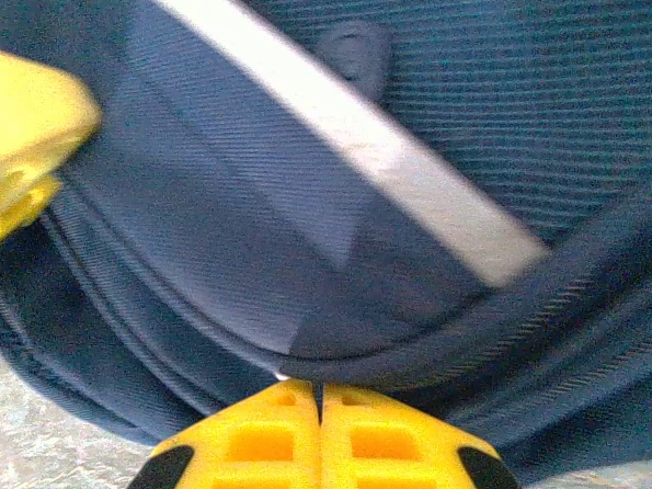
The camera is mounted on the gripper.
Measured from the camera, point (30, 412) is 23 cm away.
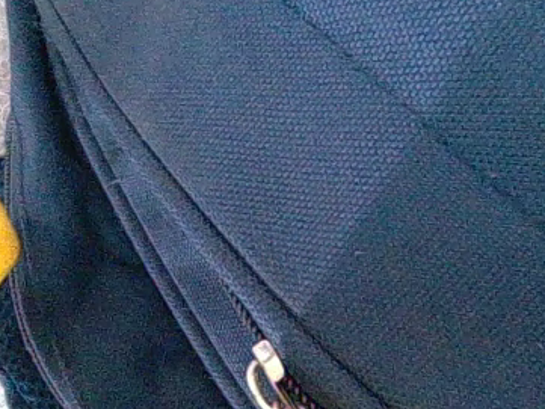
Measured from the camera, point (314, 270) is 8 cm away.
